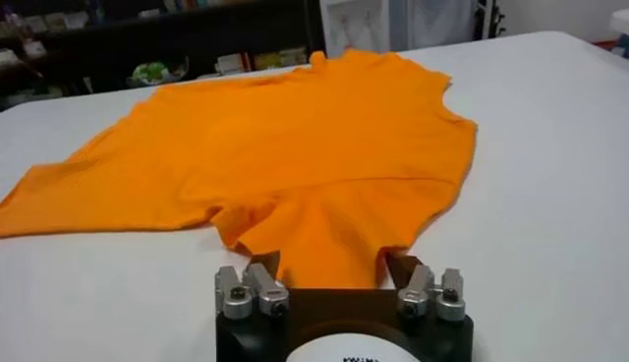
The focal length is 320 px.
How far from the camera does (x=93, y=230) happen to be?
0.318m

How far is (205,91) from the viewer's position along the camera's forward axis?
590mm

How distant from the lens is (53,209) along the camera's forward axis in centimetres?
35.5

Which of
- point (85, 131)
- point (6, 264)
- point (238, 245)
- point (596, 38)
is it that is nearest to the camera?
point (238, 245)

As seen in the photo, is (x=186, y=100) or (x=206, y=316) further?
(x=186, y=100)

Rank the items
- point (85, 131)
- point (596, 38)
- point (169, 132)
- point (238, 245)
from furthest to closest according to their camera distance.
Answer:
point (596, 38)
point (85, 131)
point (169, 132)
point (238, 245)

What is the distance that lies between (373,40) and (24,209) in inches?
58.10

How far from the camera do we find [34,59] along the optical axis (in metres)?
1.539

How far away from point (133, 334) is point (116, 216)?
0.495 feet

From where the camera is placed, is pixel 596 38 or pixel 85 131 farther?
pixel 596 38

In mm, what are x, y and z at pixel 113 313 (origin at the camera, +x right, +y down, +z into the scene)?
(-148, 93, 232)

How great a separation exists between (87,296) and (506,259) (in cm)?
31.1

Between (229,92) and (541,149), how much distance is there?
0.466 metres

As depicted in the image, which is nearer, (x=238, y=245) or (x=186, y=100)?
(x=238, y=245)

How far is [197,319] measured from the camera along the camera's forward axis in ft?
0.711

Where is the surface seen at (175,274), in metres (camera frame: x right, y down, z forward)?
(-0.111, 0.070, 0.253)

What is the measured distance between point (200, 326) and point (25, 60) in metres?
1.948

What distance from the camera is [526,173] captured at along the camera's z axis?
0.283 m

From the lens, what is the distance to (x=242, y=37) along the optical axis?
6.225 feet

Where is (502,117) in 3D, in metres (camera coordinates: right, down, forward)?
(0.210, -0.076, 0.364)

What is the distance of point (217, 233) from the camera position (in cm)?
28.3

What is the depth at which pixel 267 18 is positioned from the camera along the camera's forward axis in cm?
181.8

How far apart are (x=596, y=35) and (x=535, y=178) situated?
2.096 metres
